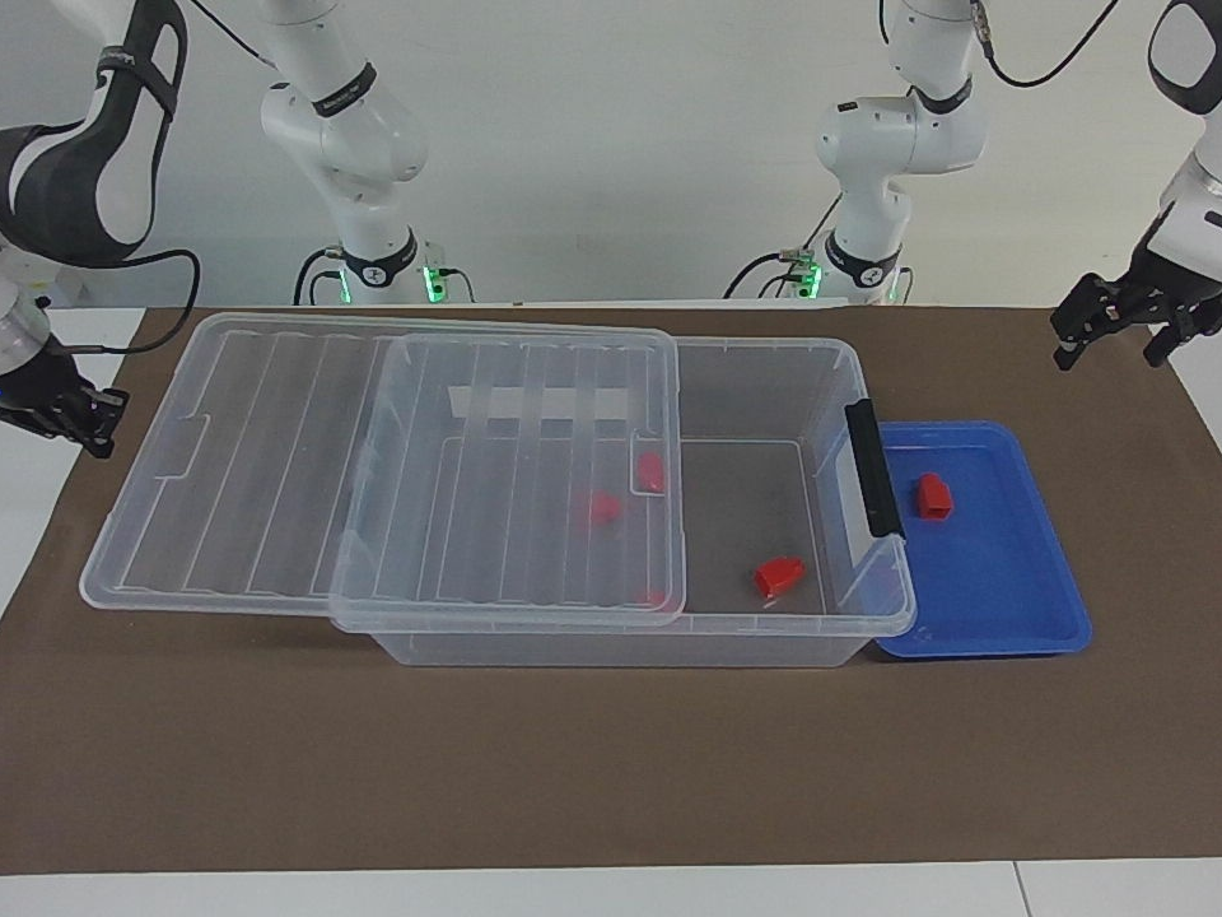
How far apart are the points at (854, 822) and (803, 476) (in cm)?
43.3
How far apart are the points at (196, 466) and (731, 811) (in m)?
0.675
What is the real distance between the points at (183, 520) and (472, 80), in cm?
113.7
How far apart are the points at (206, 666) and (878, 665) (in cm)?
77.8
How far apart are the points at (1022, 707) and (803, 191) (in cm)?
131.0
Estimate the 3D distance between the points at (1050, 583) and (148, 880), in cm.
104.5
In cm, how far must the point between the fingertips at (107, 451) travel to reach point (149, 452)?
4.6
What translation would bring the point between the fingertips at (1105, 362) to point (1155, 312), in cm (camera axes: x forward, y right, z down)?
-8.1, -0.8, -3.2
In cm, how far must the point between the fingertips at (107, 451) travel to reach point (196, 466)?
9.6
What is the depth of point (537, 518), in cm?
81.3
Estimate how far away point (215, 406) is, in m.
0.881
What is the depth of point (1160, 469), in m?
1.085
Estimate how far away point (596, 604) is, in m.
0.756
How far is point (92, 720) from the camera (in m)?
0.858
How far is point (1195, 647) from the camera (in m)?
0.936
